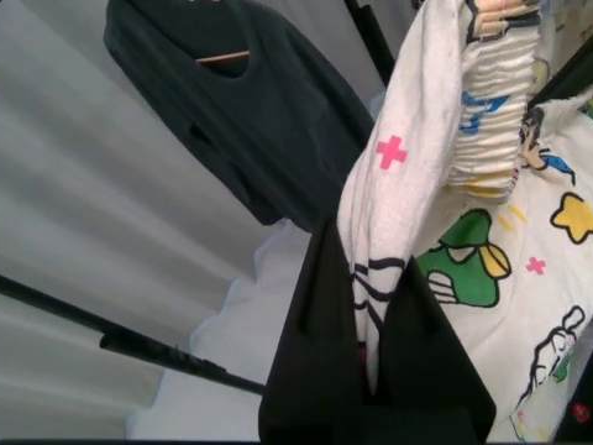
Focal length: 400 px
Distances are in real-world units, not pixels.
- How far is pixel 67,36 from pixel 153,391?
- Looks like 1233 millimetres.
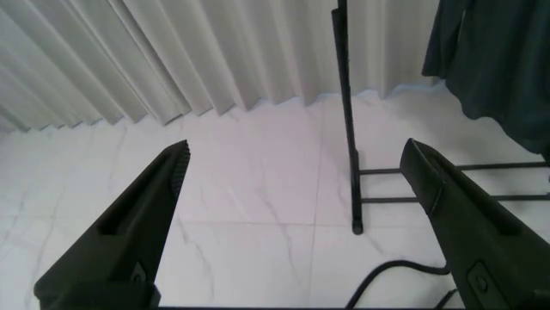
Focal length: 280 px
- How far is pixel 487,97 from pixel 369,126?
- Looks like 624 millimetres.
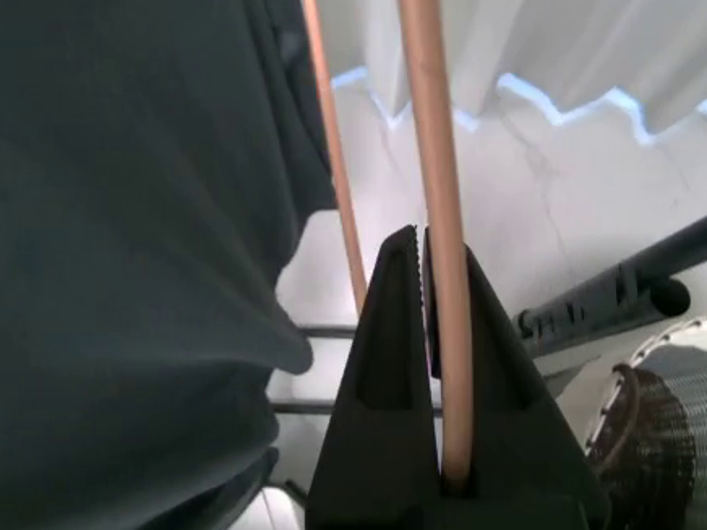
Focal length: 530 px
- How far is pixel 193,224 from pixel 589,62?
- Looks like 968 millimetres.
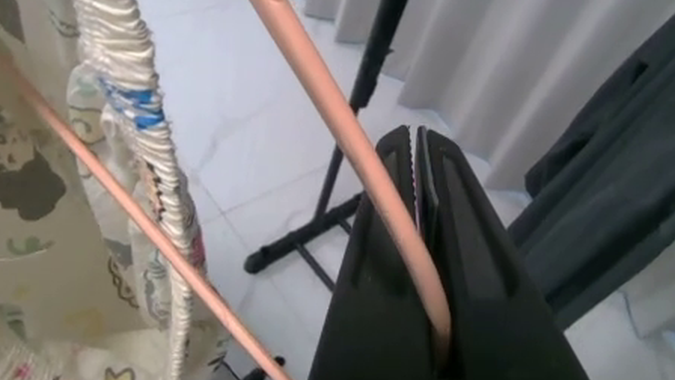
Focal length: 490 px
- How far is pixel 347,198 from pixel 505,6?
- Looks like 708 millimetres.
